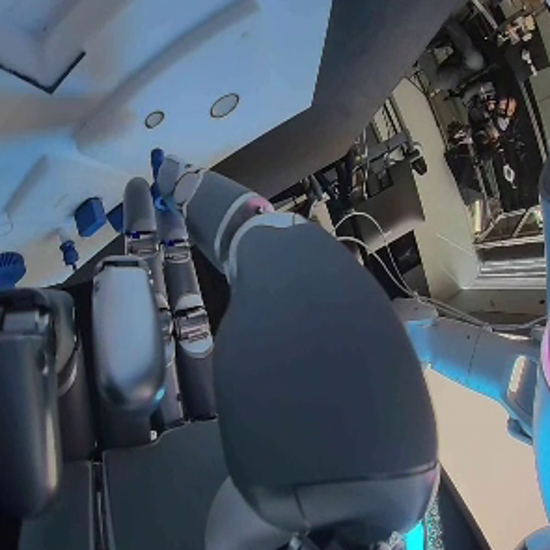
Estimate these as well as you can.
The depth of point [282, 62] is 6.0 inches.
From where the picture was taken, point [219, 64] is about 4.6 inches away.
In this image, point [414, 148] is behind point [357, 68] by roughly 42.2 inches.
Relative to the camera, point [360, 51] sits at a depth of 7.5 inches.
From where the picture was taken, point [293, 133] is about 12.0 inches away.
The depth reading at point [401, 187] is 57.2 inches.
